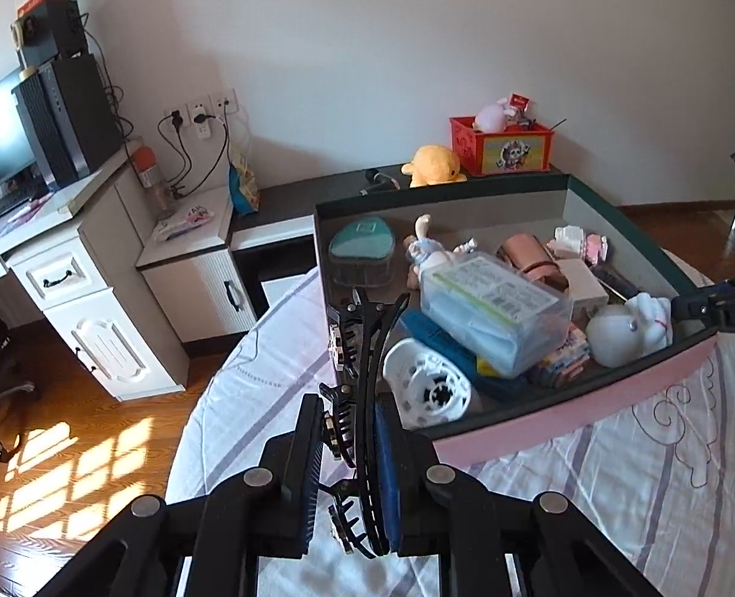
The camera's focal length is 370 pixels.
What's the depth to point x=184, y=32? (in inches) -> About 33.4 inches.
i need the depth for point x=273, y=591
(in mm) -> About 143 millimetres.
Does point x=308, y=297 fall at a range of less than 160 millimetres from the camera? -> No.
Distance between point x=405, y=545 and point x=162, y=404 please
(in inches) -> About 50.1 inches.
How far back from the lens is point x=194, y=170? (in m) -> About 1.148 metres.
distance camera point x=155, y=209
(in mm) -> About 1082 millimetres.
